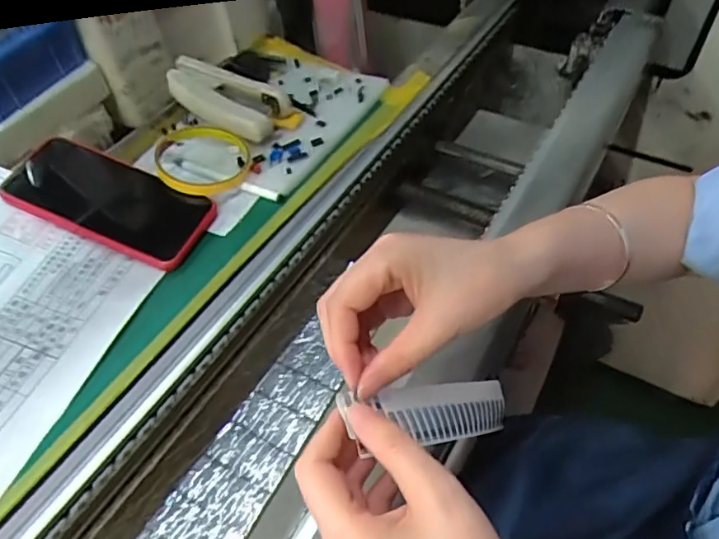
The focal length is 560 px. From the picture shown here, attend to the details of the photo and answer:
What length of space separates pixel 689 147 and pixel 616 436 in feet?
1.429

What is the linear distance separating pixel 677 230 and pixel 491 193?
0.906 ft

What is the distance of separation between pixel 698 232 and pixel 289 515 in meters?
0.342

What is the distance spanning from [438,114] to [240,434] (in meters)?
0.392

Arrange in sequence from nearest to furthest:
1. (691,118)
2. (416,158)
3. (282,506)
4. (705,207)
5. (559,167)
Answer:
(705,207) < (282,506) < (559,167) < (416,158) < (691,118)

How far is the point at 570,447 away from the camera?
488 millimetres

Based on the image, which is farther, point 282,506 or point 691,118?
point 691,118

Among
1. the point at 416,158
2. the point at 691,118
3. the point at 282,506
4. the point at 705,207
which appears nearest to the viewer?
the point at 705,207

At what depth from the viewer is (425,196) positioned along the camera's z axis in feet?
1.932

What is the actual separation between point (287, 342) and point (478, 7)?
467 millimetres

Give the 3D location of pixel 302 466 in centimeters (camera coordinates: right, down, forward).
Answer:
(-2.5, 8.8, 24.8)

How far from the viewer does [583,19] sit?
86.0cm

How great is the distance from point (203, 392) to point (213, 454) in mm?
73

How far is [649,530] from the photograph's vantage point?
1.351ft

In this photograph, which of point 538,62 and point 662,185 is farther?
point 538,62

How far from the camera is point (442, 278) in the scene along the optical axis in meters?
0.278

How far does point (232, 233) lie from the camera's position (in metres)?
0.473

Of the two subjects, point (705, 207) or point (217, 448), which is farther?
point (217, 448)

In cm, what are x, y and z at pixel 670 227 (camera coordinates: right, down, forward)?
(21.0, -2.9, 37.7)

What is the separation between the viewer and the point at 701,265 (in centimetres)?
36.9

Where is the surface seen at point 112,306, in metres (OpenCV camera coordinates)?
(-0.186, 0.028, 0.421)

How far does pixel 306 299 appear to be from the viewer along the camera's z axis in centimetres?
55.0

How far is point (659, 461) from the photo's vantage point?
1.498 feet
